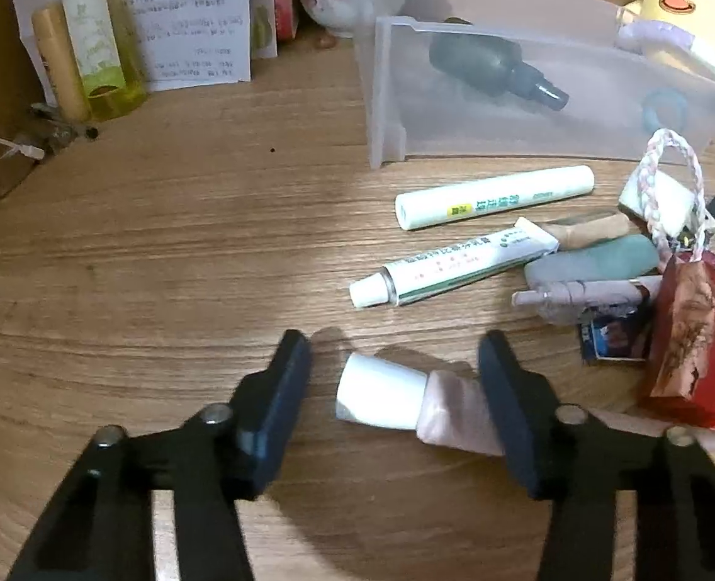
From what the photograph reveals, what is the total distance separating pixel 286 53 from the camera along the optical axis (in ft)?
0.906

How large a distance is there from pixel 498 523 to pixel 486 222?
0.126 meters

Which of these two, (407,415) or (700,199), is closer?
(407,415)

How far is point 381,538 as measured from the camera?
99 mm

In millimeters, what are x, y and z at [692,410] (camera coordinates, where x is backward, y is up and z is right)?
(-91, -47, 112)

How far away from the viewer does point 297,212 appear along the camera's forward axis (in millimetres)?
171

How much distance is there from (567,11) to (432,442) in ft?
1.136

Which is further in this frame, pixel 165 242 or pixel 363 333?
pixel 165 242

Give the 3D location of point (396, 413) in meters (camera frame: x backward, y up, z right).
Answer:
(-0.107, -0.035, 0.011)

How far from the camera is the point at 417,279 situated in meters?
0.134

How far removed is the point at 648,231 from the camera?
0.155 m

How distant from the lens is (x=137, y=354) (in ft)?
0.432

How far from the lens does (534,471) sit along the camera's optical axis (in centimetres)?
6.4

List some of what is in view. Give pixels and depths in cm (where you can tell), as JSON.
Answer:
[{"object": "dark green bottle", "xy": [484, 59], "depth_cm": 13.9}, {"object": "chick", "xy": [698, 12]}, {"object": "table", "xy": [144, 245], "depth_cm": 16.2}, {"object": "bin", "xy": [522, 87], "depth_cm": 15.2}]

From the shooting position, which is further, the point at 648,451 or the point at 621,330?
the point at 621,330

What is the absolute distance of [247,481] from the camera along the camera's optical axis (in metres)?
0.069

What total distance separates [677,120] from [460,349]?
209mm

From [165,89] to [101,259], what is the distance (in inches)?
6.75
